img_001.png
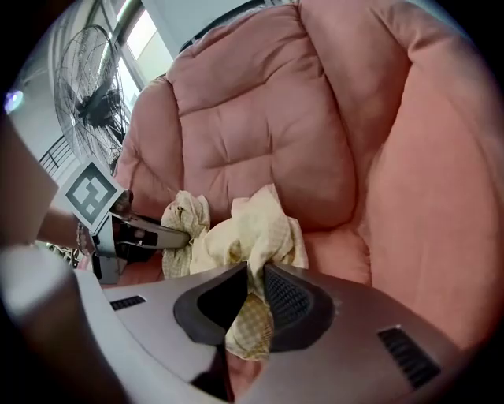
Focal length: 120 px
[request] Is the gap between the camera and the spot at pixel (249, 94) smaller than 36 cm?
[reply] Yes
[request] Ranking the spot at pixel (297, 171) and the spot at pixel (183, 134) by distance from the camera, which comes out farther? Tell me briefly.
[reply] I think the spot at pixel (183, 134).
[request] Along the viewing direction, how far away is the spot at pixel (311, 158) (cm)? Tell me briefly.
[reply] I'd estimate 15.1 cm.
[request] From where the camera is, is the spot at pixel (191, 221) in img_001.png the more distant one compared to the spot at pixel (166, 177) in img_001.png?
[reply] No
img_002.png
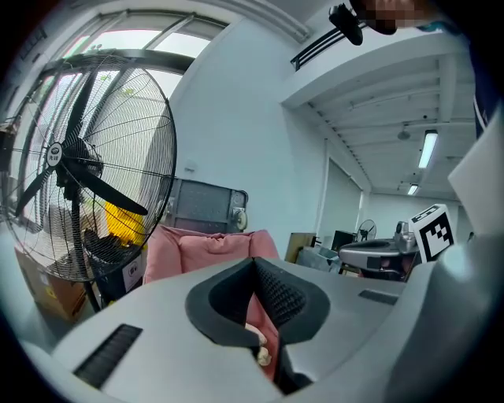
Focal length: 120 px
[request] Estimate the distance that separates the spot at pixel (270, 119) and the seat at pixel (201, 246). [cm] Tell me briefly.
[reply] Around 147.8 cm, point to point.
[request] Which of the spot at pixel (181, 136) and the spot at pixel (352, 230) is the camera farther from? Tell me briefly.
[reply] The spot at pixel (352, 230), it's more distant.
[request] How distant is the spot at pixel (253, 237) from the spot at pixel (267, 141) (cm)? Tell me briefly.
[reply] The distance is about 106.8 cm.
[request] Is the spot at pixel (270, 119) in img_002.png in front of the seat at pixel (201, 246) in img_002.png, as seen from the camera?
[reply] No
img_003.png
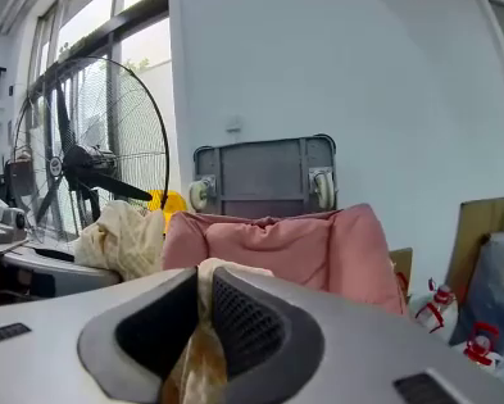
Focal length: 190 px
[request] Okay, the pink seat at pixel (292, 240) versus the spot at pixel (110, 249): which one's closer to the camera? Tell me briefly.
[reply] The spot at pixel (110, 249) sits closer.
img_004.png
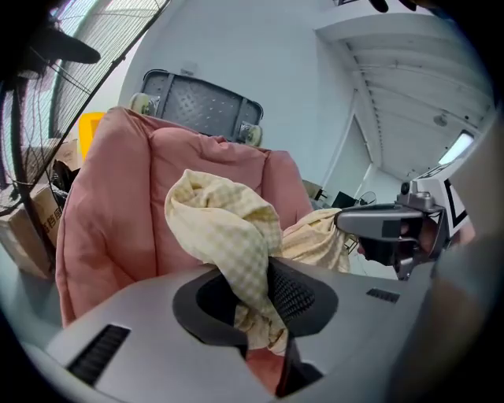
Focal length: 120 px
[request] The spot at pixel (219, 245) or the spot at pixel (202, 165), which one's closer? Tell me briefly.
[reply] That's the spot at pixel (219, 245).
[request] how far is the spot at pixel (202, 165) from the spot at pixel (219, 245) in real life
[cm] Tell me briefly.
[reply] 25.6 cm or so.
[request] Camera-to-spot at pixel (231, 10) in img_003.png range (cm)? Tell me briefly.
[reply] Roughly 86.1 cm from the viewpoint.
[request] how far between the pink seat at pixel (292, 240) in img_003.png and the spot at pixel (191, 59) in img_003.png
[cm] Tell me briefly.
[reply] ~117.7 cm
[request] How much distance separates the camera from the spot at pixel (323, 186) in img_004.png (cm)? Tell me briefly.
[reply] It's about 173.4 cm away.
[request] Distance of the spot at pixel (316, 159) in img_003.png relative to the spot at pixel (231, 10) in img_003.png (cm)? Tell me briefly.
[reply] Straight line: 105.2 cm.
